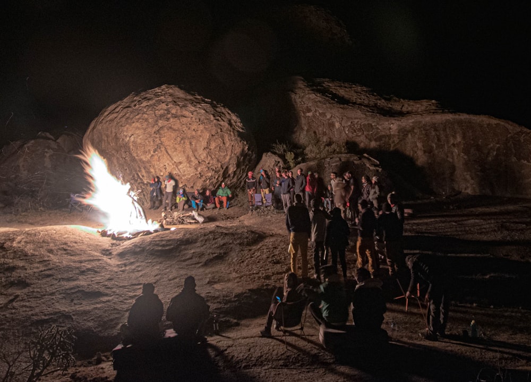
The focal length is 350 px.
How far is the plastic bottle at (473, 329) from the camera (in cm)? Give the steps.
Endpoints: (474, 319), (473, 337)
Actual size: about 27.8 cm
Size in pixels = sqrt((474 - 473)^2 + (337 - 319)^2) = 18 px
Depth = focal length * actual size / size in pixels = 350 * 27.8 / 18 = 540.6 cm
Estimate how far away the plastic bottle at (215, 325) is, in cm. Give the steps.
Endpoints: (214, 314), (216, 334)
Actual size: about 34.4 cm
Size in pixels = sqrt((216 - 214)^2 + (334 - 314)^2) = 20 px
Depth = focal length * actual size / size in pixels = 350 * 34.4 / 20 = 602.0 cm
